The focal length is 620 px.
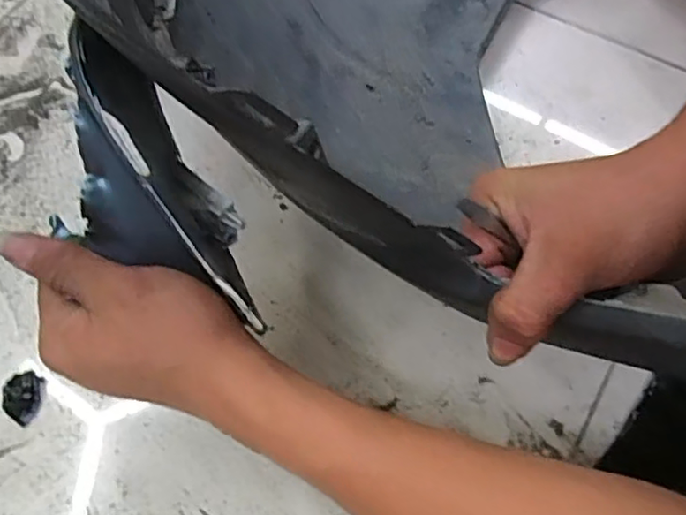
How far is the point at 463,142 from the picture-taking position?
1.457 ft

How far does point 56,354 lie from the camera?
0.281m

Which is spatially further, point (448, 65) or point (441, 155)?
point (448, 65)

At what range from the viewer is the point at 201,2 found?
1.360 ft

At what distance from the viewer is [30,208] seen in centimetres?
48.8

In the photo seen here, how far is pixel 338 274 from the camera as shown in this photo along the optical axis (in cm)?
45.3

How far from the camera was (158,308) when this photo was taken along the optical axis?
10.61 inches

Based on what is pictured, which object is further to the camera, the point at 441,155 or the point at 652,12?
the point at 652,12

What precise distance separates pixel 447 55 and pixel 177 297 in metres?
0.323

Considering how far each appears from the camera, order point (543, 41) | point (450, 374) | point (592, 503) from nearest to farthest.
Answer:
point (592, 503)
point (450, 374)
point (543, 41)

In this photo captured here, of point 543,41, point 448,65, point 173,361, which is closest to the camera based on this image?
point 173,361

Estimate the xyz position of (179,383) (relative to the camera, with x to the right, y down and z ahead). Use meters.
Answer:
(-0.072, 0.056, 0.272)

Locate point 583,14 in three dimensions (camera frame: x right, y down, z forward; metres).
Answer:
(0.221, -0.224, 0.574)

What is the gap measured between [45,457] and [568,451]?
1.125ft

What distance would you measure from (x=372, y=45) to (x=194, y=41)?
16.7 cm

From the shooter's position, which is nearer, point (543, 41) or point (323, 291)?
point (323, 291)

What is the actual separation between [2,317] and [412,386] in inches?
11.80

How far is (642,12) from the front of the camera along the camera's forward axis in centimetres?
57.4

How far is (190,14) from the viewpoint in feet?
1.309

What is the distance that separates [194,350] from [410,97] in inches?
11.16

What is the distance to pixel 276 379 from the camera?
0.278 m

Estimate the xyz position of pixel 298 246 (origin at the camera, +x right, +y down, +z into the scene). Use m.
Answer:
(-0.033, -0.008, 0.464)

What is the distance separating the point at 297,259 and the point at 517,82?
0.252 m
